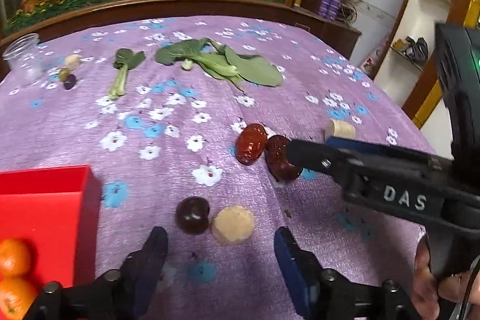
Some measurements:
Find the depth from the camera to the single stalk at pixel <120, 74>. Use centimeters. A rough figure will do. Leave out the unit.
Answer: 28
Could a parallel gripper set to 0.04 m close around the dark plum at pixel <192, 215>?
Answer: yes
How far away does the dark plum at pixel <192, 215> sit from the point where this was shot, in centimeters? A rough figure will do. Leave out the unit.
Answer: 15
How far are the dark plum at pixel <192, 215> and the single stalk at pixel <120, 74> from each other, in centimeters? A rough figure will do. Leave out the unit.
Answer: 25
